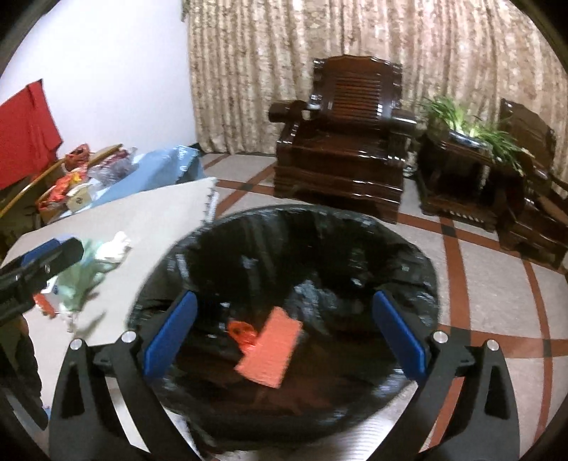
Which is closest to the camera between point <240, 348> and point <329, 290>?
Point <240, 348>
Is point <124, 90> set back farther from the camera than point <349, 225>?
Yes
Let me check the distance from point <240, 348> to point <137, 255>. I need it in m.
0.243 m
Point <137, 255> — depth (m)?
0.327 m
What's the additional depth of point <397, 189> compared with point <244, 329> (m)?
0.696 m
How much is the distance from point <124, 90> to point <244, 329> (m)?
2.275 m
